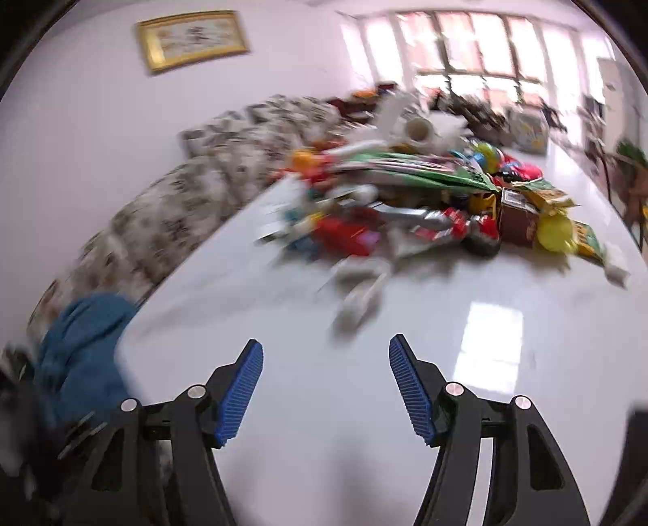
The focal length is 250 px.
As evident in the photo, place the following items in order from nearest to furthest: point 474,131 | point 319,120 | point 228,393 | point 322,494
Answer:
point 228,393 < point 322,494 < point 474,131 < point 319,120

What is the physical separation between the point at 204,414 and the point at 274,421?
12.6 centimetres

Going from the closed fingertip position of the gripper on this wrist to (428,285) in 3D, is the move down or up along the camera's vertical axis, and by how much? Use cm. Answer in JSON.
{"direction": "up", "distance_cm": 3.3}

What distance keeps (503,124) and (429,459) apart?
0.693 m

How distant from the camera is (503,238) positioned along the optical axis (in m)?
0.235

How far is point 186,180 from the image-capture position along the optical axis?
121.7 cm

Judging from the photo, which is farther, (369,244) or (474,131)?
(474,131)

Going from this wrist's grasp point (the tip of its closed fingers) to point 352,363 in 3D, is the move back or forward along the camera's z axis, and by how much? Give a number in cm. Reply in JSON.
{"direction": "forward", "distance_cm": 6.5}

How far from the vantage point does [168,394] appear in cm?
21.1

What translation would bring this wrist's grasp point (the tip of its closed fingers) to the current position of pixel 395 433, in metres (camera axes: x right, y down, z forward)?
(0.046, 0.068, 0.014)

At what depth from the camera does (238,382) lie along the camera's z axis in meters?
0.084

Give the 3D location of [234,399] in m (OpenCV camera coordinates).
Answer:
(-0.033, 0.042, 0.078)

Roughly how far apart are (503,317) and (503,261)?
0.254ft

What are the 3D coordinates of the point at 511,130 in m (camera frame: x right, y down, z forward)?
(0.500, -0.410, 0.436)

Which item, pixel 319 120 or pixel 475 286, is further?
pixel 319 120

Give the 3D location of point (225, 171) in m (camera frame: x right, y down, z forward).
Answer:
(-0.647, -0.713, 1.404)

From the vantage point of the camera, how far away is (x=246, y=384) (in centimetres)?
9.2

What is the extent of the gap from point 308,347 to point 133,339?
301mm

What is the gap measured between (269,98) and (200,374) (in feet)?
7.633

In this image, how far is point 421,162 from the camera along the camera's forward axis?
11.71 inches

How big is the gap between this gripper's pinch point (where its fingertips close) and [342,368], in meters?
0.074

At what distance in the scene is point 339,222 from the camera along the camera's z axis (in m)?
0.283

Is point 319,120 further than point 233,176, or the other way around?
point 319,120

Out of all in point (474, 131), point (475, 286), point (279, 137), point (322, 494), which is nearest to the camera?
point (322, 494)

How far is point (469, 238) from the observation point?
0.759ft

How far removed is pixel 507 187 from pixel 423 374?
0.902ft

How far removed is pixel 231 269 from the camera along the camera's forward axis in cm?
34.9
